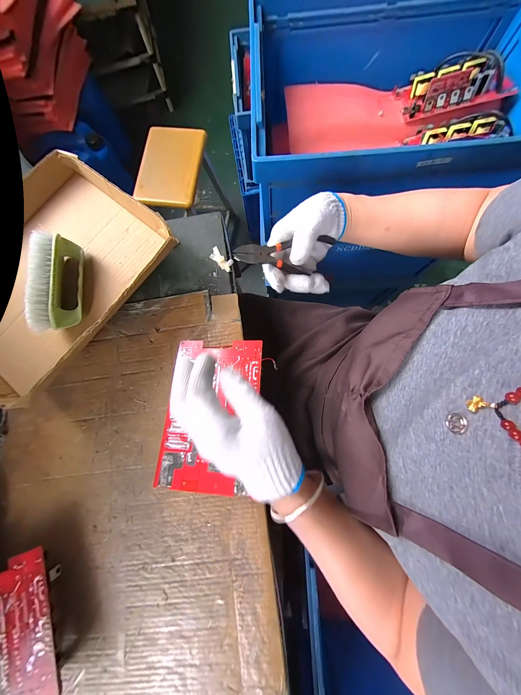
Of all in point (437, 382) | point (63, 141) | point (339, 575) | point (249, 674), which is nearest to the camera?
point (437, 382)

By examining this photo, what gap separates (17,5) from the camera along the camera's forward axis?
0.711 m

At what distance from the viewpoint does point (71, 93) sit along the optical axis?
36.13 inches

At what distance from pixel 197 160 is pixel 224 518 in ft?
3.380

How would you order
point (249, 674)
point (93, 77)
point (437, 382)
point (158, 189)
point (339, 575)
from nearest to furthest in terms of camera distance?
1. point (437, 382)
2. point (339, 575)
3. point (249, 674)
4. point (158, 189)
5. point (93, 77)

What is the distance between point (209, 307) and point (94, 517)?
0.358 metres

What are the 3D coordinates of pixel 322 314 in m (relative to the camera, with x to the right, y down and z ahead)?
(0.139, -0.074, 0.514)

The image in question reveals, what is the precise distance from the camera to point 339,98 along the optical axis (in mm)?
495

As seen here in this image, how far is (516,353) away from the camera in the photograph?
0.469 ft

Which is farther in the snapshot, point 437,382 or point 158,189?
point 158,189

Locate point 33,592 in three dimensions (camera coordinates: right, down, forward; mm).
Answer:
(-284, 306, 288)

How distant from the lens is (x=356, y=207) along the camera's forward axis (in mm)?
307

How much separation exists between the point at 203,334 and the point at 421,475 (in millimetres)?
320

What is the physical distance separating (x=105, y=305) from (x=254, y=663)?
51.2cm

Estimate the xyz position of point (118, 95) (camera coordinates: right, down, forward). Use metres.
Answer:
(-0.753, -1.337, 1.224)

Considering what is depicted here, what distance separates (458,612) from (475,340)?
0.174 m

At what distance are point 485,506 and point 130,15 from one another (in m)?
1.876

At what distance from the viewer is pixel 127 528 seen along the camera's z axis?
0.334 metres

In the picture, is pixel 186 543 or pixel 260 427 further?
pixel 186 543

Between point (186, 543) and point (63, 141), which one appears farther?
point (63, 141)

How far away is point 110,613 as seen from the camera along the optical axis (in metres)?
0.319

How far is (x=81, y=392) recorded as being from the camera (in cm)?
37.3

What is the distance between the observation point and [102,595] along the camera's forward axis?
1.053 feet
